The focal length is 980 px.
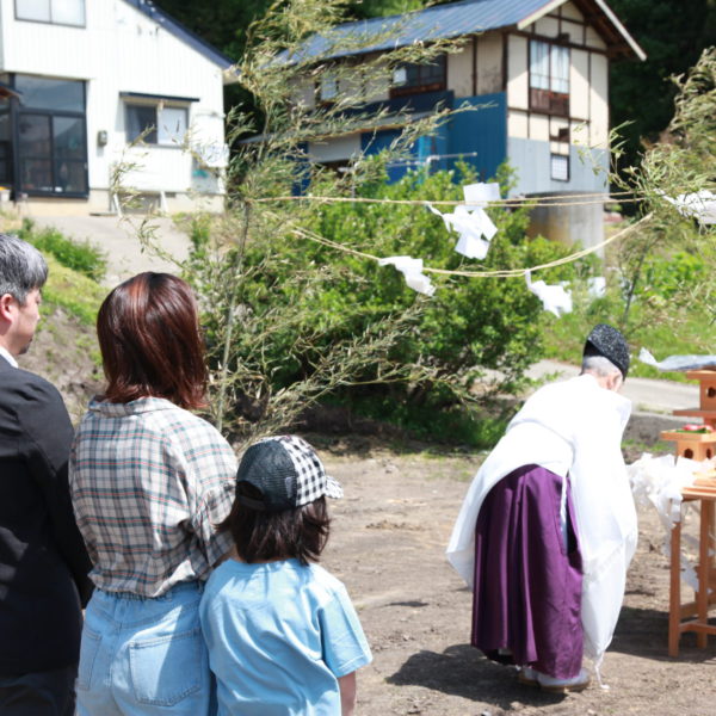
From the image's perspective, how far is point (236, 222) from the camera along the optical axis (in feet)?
15.1

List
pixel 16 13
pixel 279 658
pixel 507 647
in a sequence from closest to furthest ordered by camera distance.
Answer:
pixel 279 658 < pixel 507 647 < pixel 16 13

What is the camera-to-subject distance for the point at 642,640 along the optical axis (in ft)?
17.3

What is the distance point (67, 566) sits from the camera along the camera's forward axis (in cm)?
256

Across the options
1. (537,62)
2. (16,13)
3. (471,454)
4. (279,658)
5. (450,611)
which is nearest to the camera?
(279,658)

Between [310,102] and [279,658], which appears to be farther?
[310,102]

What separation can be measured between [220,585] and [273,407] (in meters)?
1.94

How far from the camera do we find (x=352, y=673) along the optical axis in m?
2.31

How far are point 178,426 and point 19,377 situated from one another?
441 millimetres

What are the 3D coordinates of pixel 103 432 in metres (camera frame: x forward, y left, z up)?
(2.37, 0.61, -0.18)

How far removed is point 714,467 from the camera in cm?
508

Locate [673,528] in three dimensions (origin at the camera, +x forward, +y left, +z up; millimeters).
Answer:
(4992, -1602, -863)

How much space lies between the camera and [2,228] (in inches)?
652

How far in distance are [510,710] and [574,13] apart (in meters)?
27.0

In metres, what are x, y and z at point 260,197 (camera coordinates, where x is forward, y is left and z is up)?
(4.21, 0.42, 0.69)

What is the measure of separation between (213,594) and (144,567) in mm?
174

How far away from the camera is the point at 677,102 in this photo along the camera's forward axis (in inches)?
231

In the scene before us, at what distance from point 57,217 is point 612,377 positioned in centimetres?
1906

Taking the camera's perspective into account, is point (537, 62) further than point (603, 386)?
Yes

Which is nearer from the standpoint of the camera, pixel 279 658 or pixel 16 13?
pixel 279 658

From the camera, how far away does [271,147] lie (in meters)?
4.19

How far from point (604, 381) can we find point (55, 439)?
2.82 metres

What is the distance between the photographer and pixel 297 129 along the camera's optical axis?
4.14 m
